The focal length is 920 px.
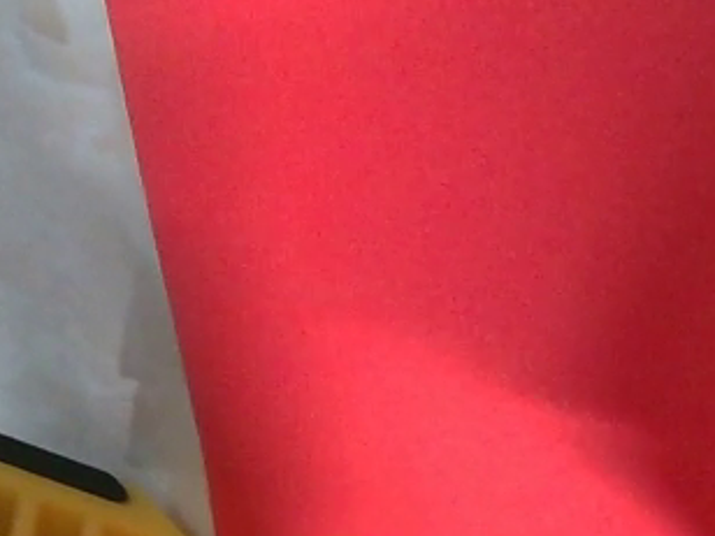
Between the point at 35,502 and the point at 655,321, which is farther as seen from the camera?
the point at 35,502

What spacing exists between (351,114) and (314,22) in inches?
0.51

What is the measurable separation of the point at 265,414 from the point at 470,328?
43 millimetres

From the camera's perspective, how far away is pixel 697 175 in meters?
0.089

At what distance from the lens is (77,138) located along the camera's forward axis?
0.158m

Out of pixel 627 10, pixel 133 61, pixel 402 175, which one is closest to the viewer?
pixel 627 10

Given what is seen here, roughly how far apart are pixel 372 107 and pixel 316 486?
5.8 cm

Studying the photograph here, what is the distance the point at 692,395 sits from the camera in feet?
0.313

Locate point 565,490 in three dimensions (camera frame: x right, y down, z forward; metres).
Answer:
(0.025, 0.027, 0.109)

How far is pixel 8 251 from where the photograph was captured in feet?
0.596

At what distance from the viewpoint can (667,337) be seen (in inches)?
3.76

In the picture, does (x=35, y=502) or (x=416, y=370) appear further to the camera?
(x=35, y=502)

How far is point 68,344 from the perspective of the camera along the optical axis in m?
0.175

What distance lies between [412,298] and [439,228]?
0.036 ft

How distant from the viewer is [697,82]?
0.087m

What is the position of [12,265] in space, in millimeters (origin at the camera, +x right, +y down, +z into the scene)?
(-66, -1, 182)

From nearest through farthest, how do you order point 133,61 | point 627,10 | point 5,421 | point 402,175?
point 627,10 < point 402,175 < point 133,61 < point 5,421

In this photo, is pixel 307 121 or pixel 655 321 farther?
pixel 307 121

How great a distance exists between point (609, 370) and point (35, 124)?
4.41 inches

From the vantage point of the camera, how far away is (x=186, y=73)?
5.33 inches

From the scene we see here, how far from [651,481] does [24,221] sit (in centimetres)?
12.5

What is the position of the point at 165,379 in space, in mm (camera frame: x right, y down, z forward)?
(-32, 19, 157)

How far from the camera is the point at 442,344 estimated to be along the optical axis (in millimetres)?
116
